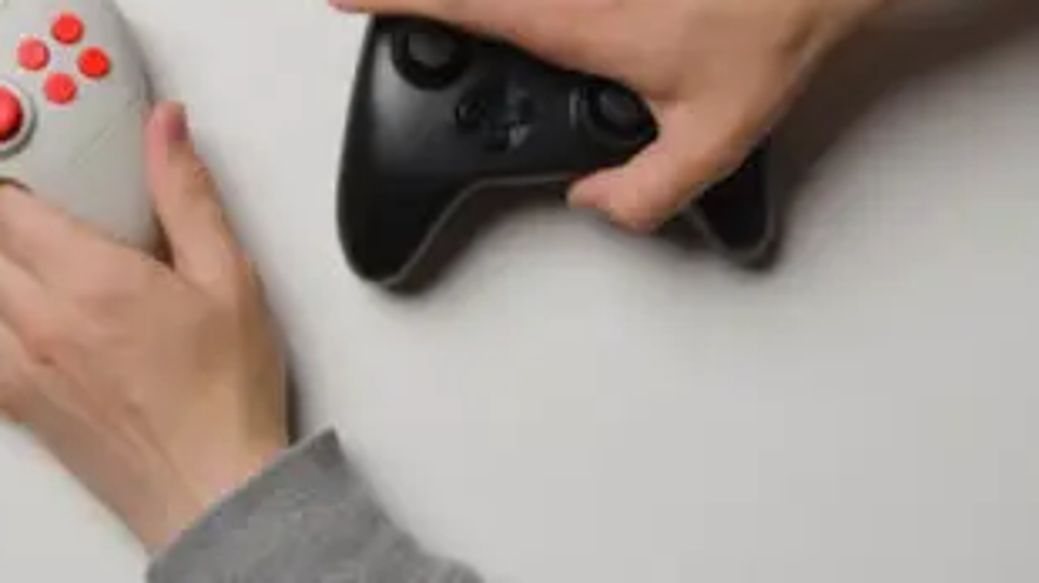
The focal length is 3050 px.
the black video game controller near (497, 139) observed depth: 101 centimeters.
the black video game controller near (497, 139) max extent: 14 centimeters.
